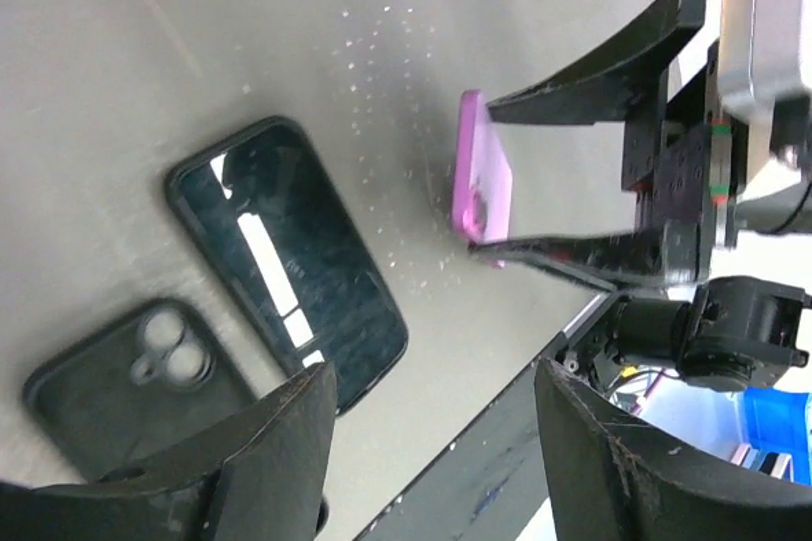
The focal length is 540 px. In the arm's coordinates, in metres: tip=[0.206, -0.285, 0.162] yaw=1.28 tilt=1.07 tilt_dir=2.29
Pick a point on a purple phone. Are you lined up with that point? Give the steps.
Purple phone: at (482, 177)
Where the gripper would land if lowered straight down: (222, 339)
Error right in the picture ≈ 0.104 m
Error up in the picture ≈ 0.080 m
Picture right, in the arm's axes = (cos(yaw), sin(yaw)) = (cos(1.28), sin(1.28)) = (0.287, 0.958)
Picture up, in the arm's axes = (-sin(yaw), cos(yaw)) = (-0.958, 0.287)
Move = error right * picture right + error up * picture up = 0.104 * (0.287, 0.958) + 0.080 * (-0.958, 0.287) = (-0.047, 0.123) m
Goal = tip + move = (0.206, -0.285) + (-0.047, 0.123) = (0.159, -0.162) m
Distance to move = sqrt((-0.047)^2 + 0.123^2) = 0.132 m
Lined up (within 0.02 m)? 0.132 >= 0.02, so no
